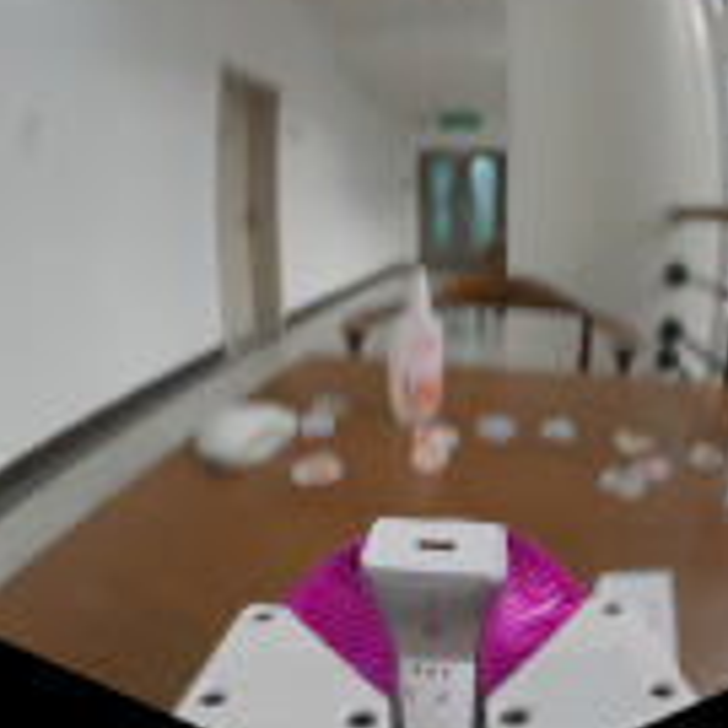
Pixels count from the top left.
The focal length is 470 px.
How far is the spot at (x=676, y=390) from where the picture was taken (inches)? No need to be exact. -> I'd say 21 inches.
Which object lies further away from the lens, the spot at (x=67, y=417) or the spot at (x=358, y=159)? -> The spot at (x=358, y=159) sits farther back.
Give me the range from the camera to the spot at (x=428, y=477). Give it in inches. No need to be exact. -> That's 15 inches.
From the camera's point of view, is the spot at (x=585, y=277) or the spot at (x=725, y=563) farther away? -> Farther: the spot at (x=585, y=277)
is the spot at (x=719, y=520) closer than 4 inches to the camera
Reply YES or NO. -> NO.
